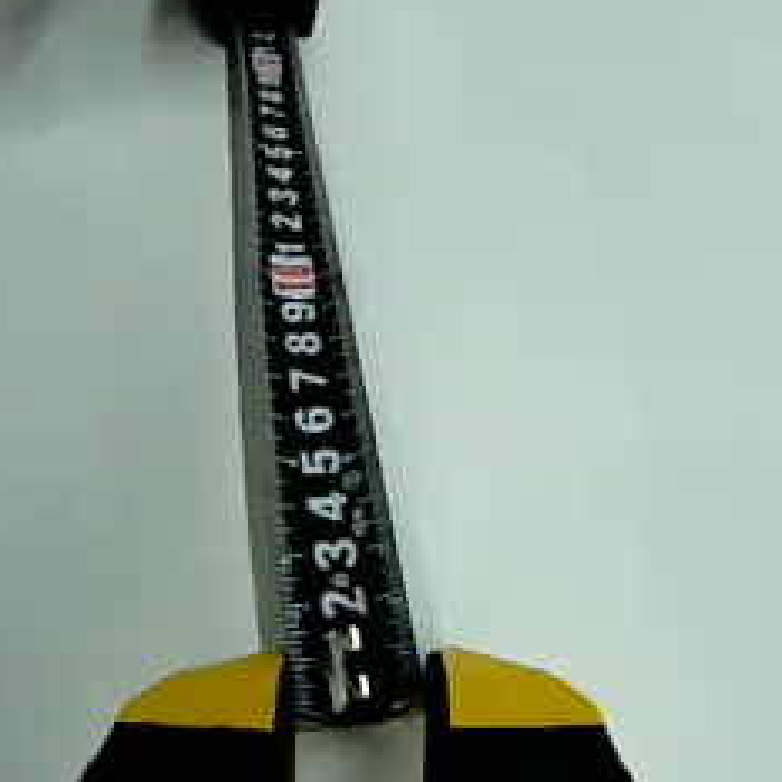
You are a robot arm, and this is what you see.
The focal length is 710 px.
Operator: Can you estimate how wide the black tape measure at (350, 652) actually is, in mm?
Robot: 25 mm or so.
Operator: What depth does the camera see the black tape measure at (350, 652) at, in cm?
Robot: It's roughly 11.1 cm from the lens.
